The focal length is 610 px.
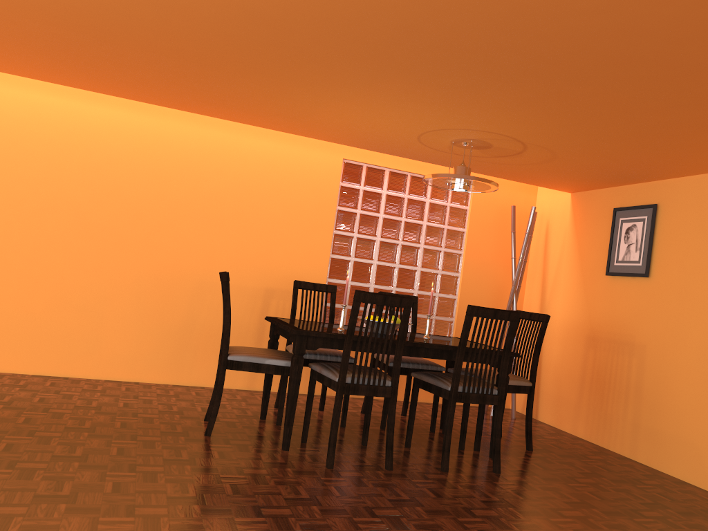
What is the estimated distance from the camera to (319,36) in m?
2.27

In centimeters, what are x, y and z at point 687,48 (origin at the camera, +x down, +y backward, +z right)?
(-69, -196, 106)

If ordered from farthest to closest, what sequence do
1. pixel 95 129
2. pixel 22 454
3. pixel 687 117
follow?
pixel 95 129 → pixel 687 117 → pixel 22 454

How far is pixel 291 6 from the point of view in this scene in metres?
2.04

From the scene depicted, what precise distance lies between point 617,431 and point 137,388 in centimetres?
301

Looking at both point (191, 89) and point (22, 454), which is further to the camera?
point (191, 89)

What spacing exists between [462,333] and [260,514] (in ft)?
4.28

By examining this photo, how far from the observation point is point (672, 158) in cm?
327

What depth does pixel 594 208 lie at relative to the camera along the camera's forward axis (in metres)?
4.32

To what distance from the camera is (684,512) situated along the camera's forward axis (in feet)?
9.10

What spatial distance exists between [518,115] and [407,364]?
1564mm

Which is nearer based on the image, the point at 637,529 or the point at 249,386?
the point at 637,529

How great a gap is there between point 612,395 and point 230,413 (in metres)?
2.40

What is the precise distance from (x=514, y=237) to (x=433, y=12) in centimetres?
291

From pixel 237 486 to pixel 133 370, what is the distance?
6.34ft

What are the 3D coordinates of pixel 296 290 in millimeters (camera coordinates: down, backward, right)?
(158, -3830, -356)

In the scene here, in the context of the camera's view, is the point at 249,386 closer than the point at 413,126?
No

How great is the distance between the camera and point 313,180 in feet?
14.3

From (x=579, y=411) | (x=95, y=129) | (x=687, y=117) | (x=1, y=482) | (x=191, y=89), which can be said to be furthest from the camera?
(x=579, y=411)

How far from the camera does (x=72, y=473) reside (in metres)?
2.24

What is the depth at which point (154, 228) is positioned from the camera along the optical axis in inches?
158

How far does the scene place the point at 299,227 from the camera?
14.2 ft

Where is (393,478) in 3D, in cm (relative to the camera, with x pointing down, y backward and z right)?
(94, -270, 17)
